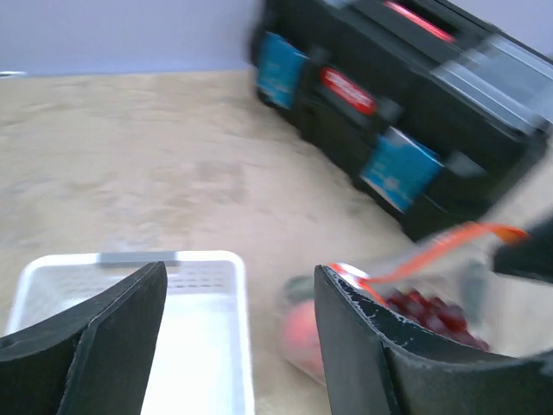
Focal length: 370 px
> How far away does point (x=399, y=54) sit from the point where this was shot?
Roughly 41.3 cm from the viewpoint.
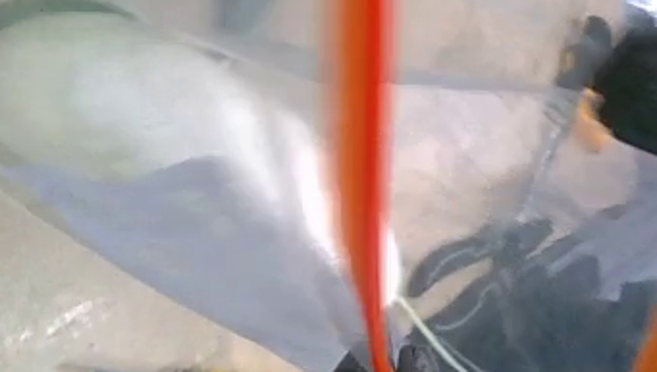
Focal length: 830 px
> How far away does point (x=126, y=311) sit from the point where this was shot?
Roughly 38.7 cm from the viewpoint.
